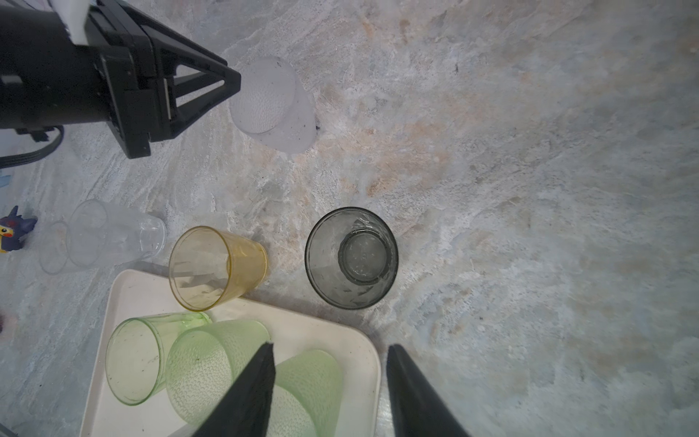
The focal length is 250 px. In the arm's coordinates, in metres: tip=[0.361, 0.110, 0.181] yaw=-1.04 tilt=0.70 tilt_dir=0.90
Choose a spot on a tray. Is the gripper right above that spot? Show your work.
Tray: at (139, 295)
Where the gripper would land: (364, 313)
Offset right in the image ≈ -0.332 m
Offset up in the image ≈ -0.006 m, ignoring height (the point only appears above the landing spot because of the viewpoint)
Image right, in the arm's axes = (cos(yaw), sin(yaw)) = (cos(-1.04), sin(-1.04)) = (0.506, -0.862)
Image up, in the arm's axes = (-sin(yaw), cos(yaw)) = (0.862, 0.506)
Move = offset right × image right + offset up × image up = -0.332 × (0.506, -0.862) + (-0.006) × (0.862, 0.506) = (-0.173, 0.283) m
Target = tip + move = (0.361, 0.110) + (-0.173, 0.283) = (0.188, 0.393) m
Distance to move = √((-0.173)² + 0.283²) = 0.332 m
Lined up (within 0.02 m)? 0.332 ≥ 0.02, so no
